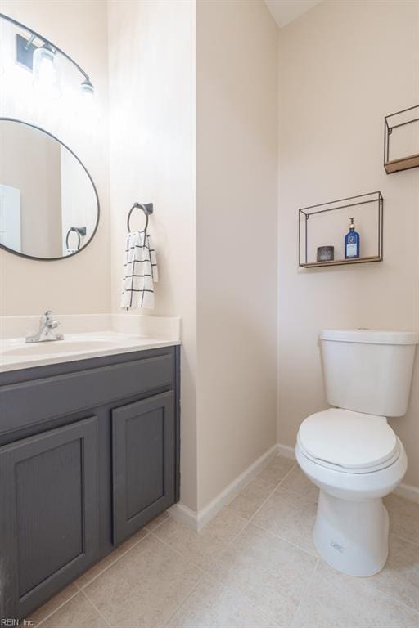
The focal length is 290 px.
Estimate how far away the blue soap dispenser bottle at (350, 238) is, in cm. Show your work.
Endpoints: (352, 217), (352, 259)
Actual span ≈ 22.5 cm
Span in the image = 259 - 217 = 42 px
Distance = focal length * actual span / span in the image = 290 * 22.5 / 42 = 155.4 cm
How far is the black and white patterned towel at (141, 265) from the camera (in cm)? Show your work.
Endpoints: (143, 230), (136, 310)
Actual span ≈ 37.3 cm
Span in the image = sqrt((143 - 136)^2 + (310 - 230)^2) = 80 px
Distance = focal length * actual span / span in the image = 290 * 37.3 / 80 = 135.2 cm
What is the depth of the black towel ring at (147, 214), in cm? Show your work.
Endpoints: (144, 203), (144, 232)
Actual span ≈ 14.3 cm
Span in the image = 232 - 203 = 29 px
Distance = focal length * actual span / span in the image = 290 * 14.3 / 29 = 143.0 cm
